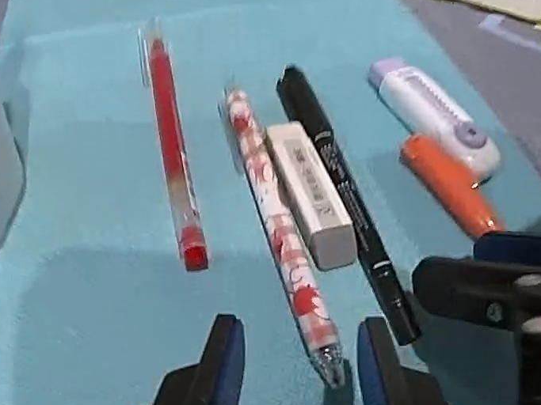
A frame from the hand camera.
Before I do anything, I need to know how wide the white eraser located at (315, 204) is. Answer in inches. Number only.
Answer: 0.7
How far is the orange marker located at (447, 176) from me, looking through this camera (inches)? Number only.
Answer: 7.7
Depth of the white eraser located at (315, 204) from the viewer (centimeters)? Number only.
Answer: 17.4
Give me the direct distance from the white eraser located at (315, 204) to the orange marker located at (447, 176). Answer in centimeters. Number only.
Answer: 6.0
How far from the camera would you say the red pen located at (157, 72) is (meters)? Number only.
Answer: 0.213
